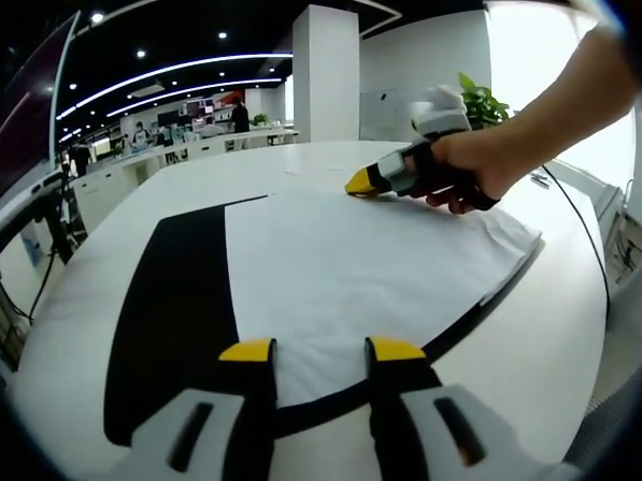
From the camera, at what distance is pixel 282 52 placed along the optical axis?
375.6 cm

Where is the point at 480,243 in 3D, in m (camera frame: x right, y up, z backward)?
(0.167, -0.004, -0.195)

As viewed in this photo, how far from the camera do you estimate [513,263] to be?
15.9 cm

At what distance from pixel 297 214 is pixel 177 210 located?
0.694ft

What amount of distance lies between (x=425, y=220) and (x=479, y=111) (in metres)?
0.729

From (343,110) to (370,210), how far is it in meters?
2.885

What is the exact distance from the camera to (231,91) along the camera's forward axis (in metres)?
5.508

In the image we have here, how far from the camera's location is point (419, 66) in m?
2.143

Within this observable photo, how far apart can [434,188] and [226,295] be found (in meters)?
0.259

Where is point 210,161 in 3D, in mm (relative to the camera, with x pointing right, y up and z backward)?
(-416, 294, -739)

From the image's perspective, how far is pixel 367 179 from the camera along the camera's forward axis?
0.279 meters

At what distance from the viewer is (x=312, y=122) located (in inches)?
99.60

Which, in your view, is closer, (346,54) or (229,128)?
(346,54)

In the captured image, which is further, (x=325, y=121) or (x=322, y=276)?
(x=325, y=121)

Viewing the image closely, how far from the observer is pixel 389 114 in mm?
2859

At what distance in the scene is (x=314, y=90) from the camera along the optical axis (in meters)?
2.326

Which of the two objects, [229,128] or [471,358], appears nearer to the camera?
[471,358]

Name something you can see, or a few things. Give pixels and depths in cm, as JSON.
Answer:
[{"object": "folder", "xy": [170, 301], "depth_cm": 14.9}]
